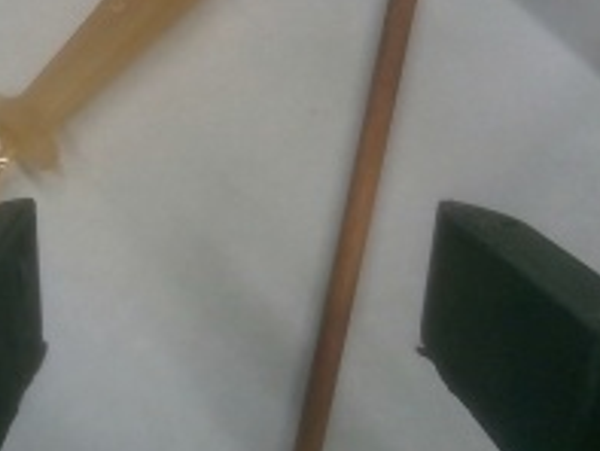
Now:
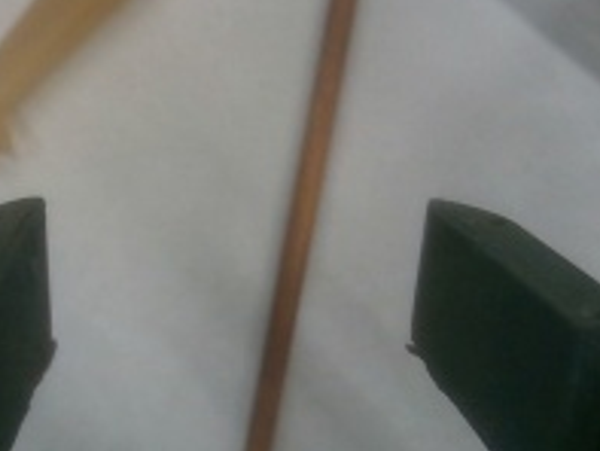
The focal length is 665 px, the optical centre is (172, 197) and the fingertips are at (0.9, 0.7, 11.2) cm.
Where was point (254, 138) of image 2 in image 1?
[302, 165]
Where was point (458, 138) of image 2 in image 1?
[509, 173]
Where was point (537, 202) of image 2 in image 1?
[589, 240]
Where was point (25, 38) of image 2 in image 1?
[78, 55]
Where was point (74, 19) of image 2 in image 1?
[126, 38]
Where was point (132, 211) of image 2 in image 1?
[177, 233]
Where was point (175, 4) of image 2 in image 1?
[226, 27]
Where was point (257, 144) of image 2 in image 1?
[305, 172]
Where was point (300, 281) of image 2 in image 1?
[348, 310]
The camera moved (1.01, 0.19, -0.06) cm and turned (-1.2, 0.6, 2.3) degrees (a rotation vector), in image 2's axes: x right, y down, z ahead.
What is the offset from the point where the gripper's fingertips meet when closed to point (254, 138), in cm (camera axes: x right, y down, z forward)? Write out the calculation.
Match in image 1: (302, 165)
Lens distortion: small
With the camera's turn undone = (302, 165) rotated by (1.2, -0.6, -2.3) degrees = (293, 146)
Parallax in x = 293 − 254 = 39 px
Pixels from centre = 293 − 172 = 121 px
Depth = (focal length × move right − pixels from centre × move ahead) ÷ parallax = (665 × 1.01 − 121 × (-0.06)) ÷ 39 = (671.65 − (-7.26)) ÷ 39 = 678.91 ÷ 39 = 17.4 cm
Right of the camera = (x − centre x) × depth ÷ focal length = (254 − 172) × 17.4 ÷ 665 = 2.1 cm
Down from the camera = (y − centre y) × depth ÷ focal length = (138 − 197) × 17.4 ÷ 665 = -1.5 cm
From the fingertips = (right, down, depth) − fingertips = (2.1, -1.5, 17.4) − (0.9, 0.7, 11.2) = (1.2, -2.2, 6.2) cm
Would the fingertips close on that exact spot? no
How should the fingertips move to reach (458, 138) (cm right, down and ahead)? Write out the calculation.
Match in image 1: (509, 173)
Lens distortion: small
With the camera's turn undone = (509, 173) rotated by (1.2, -0.6, -2.3) degrees = (499, 146)
Parallax in x = 499 − 458 = 41 px
Pixels from centre = 499 − 172 = 327 px
Depth = (focal length × move right − pixels from centre × move ahead) ÷ parallax = (665 × 1.01 − 327 × (-0.06)) ÷ 41 = (671.65 − (-19.62)) ÷ 41 = 691.27 ÷ 41 = 16.9 cm
Right of the camera = (x − centre x) × depth ÷ focal length = (458 − 172) × 16.9 ÷ 665 = 7.3 cm
Down from the camera = (y − centre y) × depth ÷ focal length = (138 − 197) × 16.9 ÷ 665 = -1.5 cm
From the fingertips = (right, down, depth) − fingertips = (7.3, -1.5, 16.9) − (0.9, 0.7, 11.2) = (6.4, -2.2, 5.7) cm
Would the fingertips close on that exact spot? no
